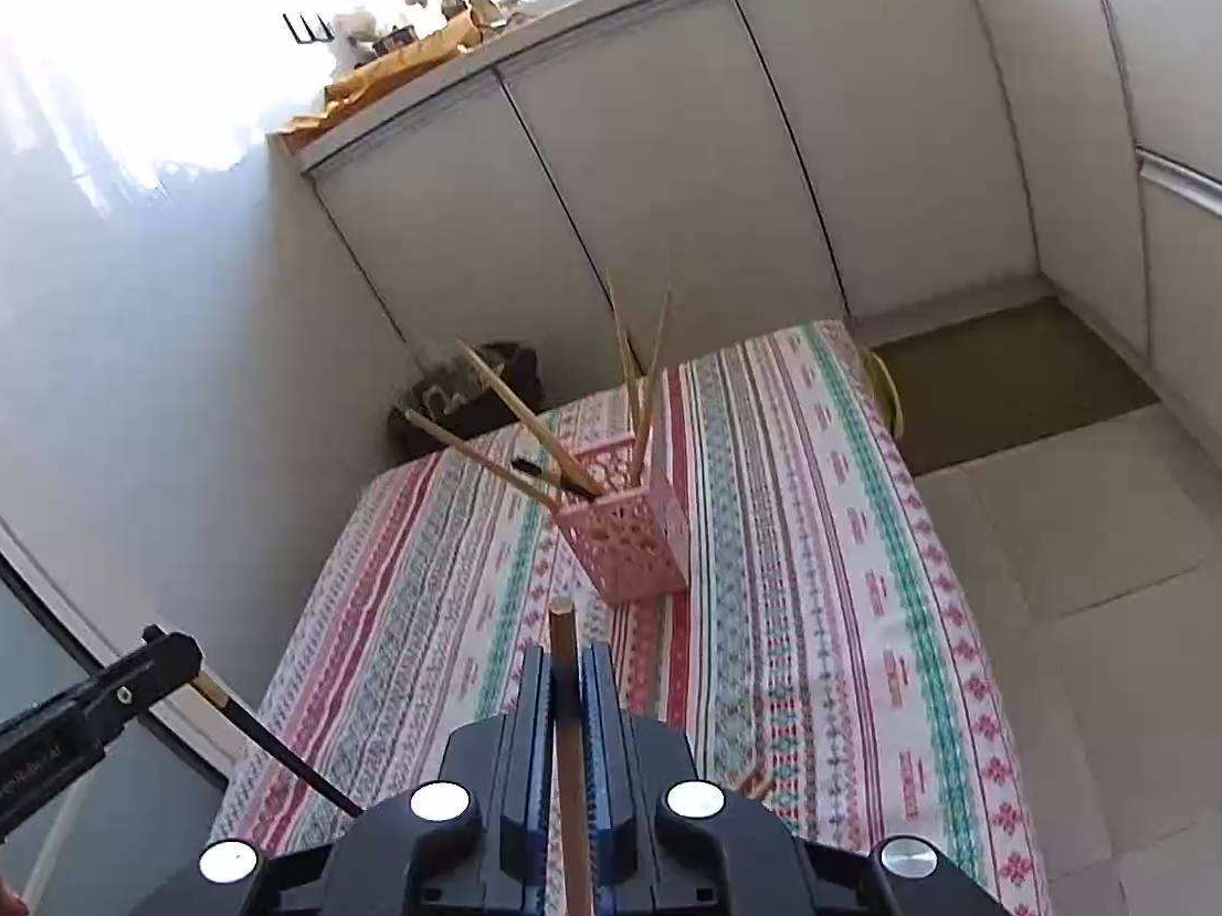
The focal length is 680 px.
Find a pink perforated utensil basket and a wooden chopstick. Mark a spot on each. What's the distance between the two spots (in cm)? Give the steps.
Pink perforated utensil basket: at (631, 537), depth ≈ 47.2 cm
Wooden chopstick: at (533, 423), depth ≈ 50.8 cm
Offset in the image plane ≈ 10.9 cm
Depth offset = 50.8 - 47.2 = 3.6 cm
Total distance = √(offset in the image plane² + depth offset²) = √(10.9² + 3.6²) = 11.5 cm
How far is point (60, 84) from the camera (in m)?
0.573
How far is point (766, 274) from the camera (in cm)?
110.0
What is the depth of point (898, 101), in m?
0.865
